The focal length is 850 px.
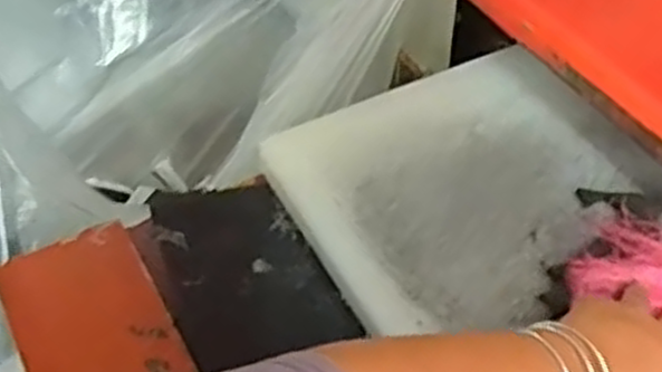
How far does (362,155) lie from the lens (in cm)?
73.1

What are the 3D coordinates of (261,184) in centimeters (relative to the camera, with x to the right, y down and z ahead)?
(-6.3, -0.1, 78.0)

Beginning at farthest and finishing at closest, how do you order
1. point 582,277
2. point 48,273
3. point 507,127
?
point 507,127 → point 48,273 → point 582,277

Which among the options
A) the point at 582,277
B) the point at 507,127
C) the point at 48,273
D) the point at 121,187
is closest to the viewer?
the point at 582,277

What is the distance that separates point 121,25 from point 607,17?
44.0 cm

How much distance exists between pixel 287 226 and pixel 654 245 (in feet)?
0.98

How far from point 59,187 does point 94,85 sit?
4.33 inches

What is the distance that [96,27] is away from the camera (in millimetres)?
805

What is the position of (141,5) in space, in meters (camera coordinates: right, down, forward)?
(-0.177, -0.169, 0.794)

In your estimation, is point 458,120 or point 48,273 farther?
point 458,120

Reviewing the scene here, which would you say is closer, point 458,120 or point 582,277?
point 582,277

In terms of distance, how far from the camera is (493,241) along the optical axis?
2.226 ft

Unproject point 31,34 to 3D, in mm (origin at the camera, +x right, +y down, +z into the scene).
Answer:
(-275, -140, 784)

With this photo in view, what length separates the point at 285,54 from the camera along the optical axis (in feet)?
2.68

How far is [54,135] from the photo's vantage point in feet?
2.96

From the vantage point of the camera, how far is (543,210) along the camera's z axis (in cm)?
70.5

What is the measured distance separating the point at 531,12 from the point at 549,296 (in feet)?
0.91

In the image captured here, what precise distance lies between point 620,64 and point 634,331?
0.29 m

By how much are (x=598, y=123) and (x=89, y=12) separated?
48.0 centimetres

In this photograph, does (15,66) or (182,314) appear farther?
(15,66)

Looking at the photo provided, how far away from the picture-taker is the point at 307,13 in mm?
795

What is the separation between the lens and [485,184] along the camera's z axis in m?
0.72

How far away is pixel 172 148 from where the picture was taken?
1044 mm
